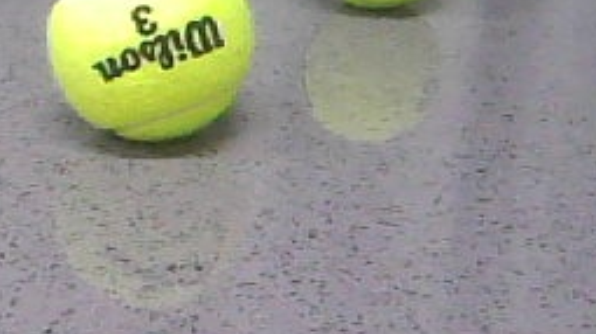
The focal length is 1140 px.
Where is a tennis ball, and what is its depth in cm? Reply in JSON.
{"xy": [150, 17], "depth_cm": 35.8}
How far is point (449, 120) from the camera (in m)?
0.41
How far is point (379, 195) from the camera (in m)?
0.35
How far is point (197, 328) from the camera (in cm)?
28.4
